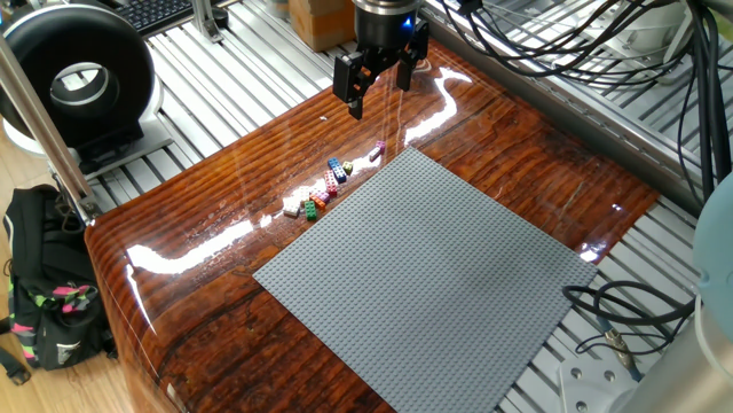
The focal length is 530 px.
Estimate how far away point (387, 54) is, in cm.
65.9
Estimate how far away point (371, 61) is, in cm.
66.0
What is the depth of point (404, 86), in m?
0.75
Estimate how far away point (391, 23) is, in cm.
60.8
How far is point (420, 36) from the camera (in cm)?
69.5
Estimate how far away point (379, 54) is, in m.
0.66
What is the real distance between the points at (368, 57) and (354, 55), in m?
0.02
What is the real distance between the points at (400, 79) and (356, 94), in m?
0.10
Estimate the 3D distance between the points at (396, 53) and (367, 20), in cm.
8.3
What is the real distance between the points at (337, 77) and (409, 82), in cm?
13.0
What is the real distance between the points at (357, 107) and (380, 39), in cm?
10.5
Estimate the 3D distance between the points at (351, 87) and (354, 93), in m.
0.02
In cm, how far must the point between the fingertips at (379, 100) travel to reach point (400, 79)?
4.5
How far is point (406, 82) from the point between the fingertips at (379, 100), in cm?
4.6
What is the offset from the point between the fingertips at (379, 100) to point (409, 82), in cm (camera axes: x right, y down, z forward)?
4.2, -2.6, 0.3
